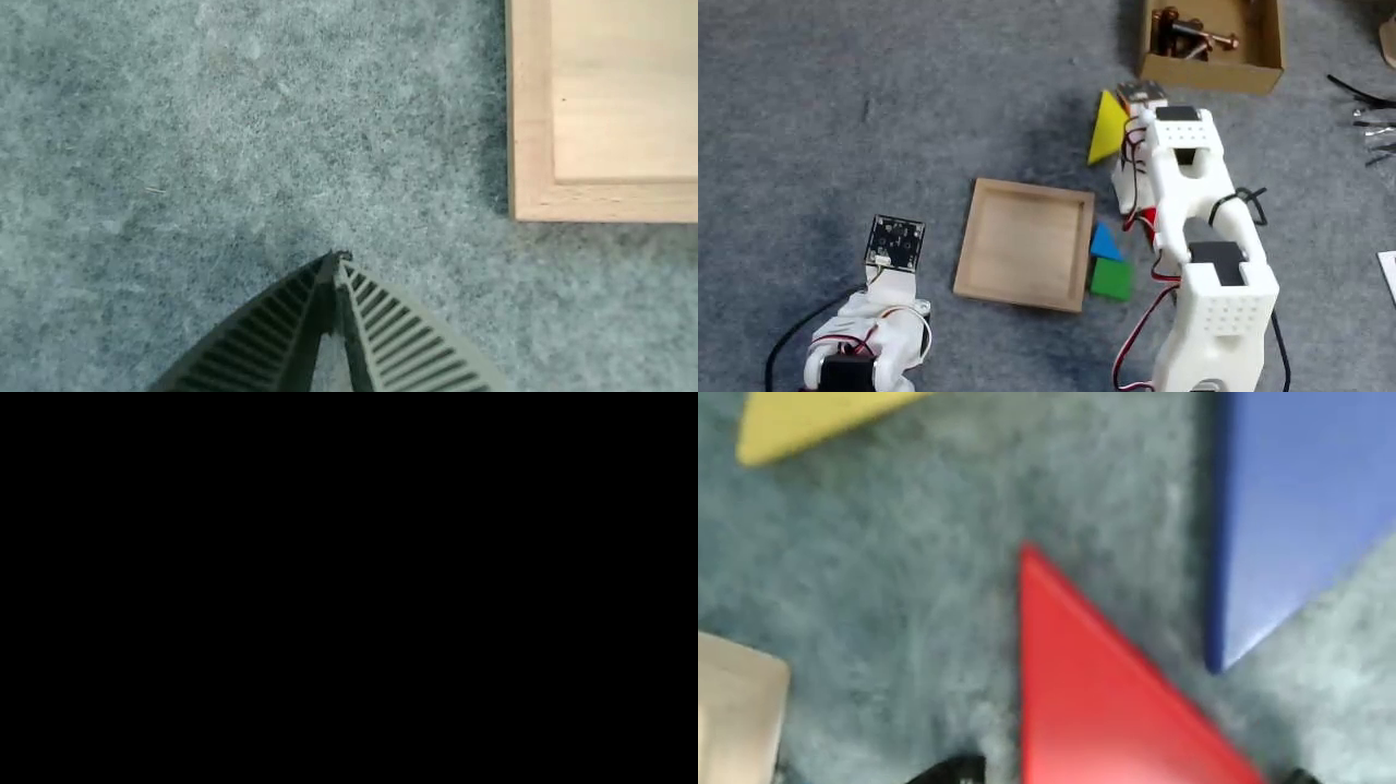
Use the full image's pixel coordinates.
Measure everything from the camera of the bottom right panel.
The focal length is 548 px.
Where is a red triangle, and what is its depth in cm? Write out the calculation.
Location: (1104, 769)
Endpoints: (1022, 747), (1232, 745)
Span in the image = sqrt((1232 - 1022)^2 + (747 - 745)^2) = 210 px
Actual span: about 4.0 cm
Depth = focal length * actual span / span in the image = 548 * 4.0 / 210 = 10.4 cm
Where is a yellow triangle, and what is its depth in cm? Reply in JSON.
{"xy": [837, 403], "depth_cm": 7.7}
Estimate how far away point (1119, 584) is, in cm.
9.7
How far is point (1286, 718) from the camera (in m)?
0.108
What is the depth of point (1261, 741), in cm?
11.0
